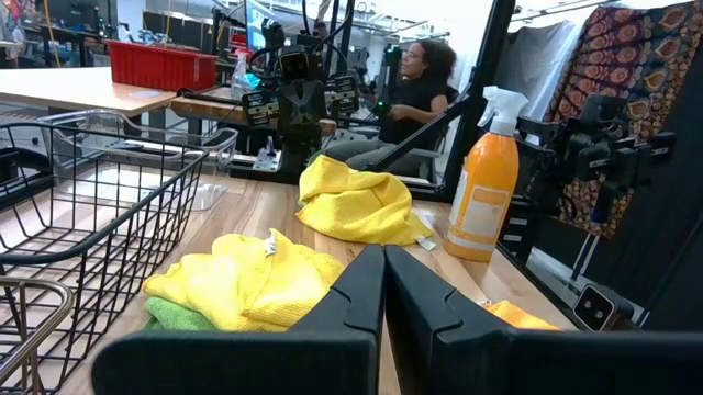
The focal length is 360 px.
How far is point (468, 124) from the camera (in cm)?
75.7
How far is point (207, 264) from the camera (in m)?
0.353
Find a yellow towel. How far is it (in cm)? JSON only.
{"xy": [357, 202], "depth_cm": 56.1}
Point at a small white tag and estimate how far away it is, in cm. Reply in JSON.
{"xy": [421, 239], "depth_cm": 59.4}
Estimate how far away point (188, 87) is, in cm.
194.7
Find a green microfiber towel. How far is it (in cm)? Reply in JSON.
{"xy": [171, 317], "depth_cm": 29.2}
